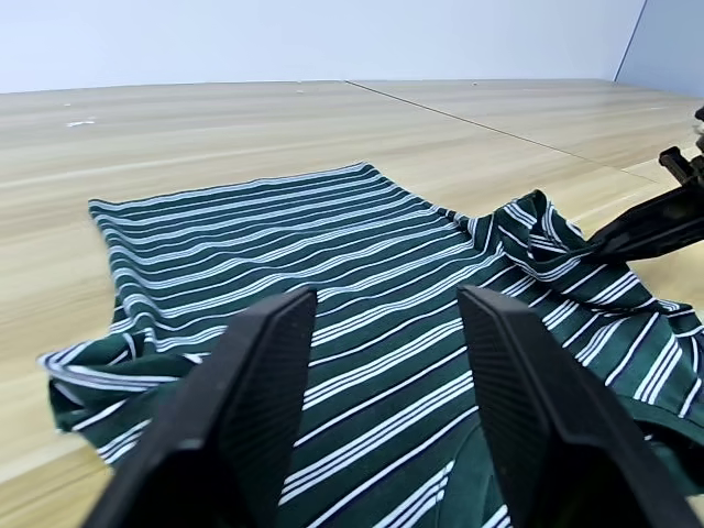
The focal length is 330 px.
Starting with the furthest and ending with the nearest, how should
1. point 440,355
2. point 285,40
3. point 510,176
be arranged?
point 285,40, point 510,176, point 440,355

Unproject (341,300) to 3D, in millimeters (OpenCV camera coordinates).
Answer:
(-12, 13, 213)

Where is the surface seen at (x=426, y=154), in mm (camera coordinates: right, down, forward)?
(90, -172, 451)

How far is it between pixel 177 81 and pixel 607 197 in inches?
27.33

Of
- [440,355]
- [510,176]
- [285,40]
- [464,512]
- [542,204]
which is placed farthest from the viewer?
[285,40]

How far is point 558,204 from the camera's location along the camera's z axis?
1.177 feet

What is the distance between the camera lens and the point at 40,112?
1.421 ft

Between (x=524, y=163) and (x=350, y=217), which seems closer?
(x=350, y=217)

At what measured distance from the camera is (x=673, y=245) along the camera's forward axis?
0.202 m

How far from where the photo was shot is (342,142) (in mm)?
459

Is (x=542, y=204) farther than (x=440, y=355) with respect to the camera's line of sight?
Yes

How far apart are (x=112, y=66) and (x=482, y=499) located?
741mm

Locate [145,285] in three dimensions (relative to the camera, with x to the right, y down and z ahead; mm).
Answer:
(-134, 3, 208)

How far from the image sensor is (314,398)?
0.528 feet

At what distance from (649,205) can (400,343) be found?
17.4 cm

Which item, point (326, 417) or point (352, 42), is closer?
point (326, 417)

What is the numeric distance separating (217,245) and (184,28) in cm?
53.5

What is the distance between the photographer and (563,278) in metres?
0.238

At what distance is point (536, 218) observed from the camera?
0.268 metres

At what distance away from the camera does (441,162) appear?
17.06 inches

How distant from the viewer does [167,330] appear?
182 mm

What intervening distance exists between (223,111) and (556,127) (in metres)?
0.574

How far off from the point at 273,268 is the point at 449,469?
0.161 meters
